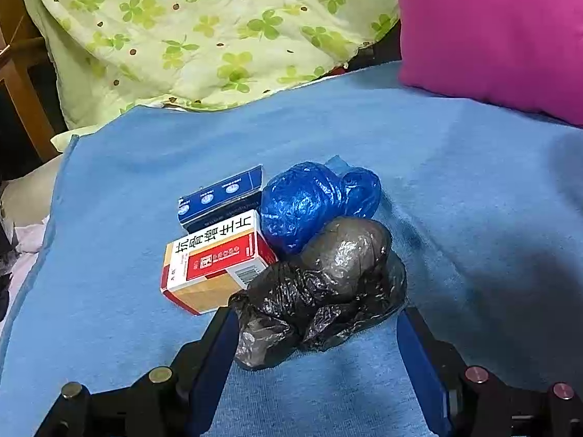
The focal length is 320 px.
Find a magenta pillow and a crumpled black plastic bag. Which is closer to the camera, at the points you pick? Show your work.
Magenta pillow: pixel (507, 2), depth ≈ 26.9 cm
Crumpled black plastic bag: pixel (324, 286), depth ≈ 17.5 cm
Compare the depths: 17.5 < 26.9
Answer: crumpled black plastic bag
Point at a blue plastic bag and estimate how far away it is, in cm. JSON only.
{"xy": [311, 201], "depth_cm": 21.5}
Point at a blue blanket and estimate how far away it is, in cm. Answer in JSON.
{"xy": [471, 208], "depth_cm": 25.0}
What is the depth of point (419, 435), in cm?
13.8
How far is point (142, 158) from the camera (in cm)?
48.1
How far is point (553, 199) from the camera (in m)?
0.237
